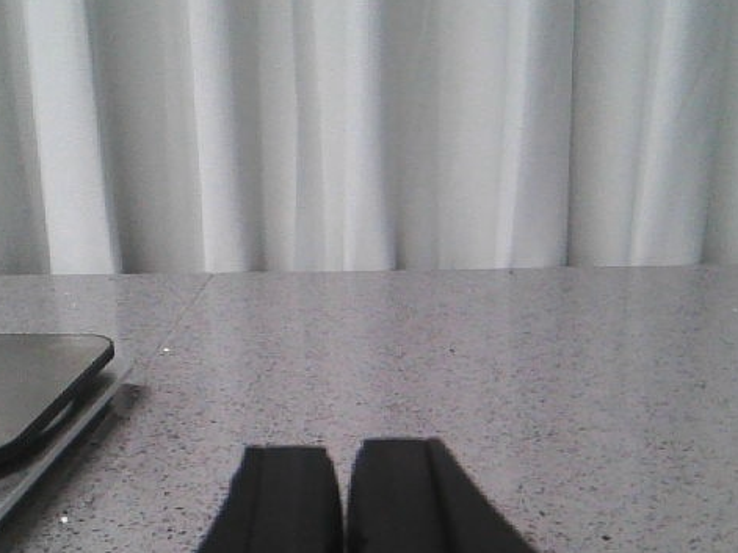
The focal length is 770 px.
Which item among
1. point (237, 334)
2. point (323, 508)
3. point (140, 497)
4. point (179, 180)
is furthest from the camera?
point (179, 180)

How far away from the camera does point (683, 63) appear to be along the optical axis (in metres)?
0.69

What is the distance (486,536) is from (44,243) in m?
0.77

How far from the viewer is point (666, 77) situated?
696mm

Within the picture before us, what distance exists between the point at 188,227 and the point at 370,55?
0.793ft

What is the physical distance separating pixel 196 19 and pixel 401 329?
1.107ft

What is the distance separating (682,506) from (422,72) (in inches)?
18.65

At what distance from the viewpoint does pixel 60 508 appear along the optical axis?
0.34 metres

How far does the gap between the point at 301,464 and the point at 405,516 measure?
15 mm

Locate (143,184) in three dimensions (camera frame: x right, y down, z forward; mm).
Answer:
(-222, -91, 750)

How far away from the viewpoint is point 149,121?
735mm

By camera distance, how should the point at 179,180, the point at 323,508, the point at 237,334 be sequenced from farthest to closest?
the point at 179,180, the point at 237,334, the point at 323,508

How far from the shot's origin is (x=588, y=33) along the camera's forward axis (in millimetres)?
703

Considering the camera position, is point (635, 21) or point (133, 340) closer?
point (133, 340)

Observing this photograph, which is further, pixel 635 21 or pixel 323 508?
pixel 635 21

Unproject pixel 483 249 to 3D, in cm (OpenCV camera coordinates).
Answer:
(11.0, -2.5, 74.9)

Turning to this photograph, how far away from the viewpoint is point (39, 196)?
2.468ft

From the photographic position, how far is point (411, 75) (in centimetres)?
71.5

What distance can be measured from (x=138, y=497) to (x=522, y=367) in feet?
0.85

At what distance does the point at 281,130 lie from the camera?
729 millimetres

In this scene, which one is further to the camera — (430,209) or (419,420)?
(430,209)

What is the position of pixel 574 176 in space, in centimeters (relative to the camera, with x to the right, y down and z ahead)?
(19.3, -9.4, 74.3)

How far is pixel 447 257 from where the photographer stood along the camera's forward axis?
76.1cm
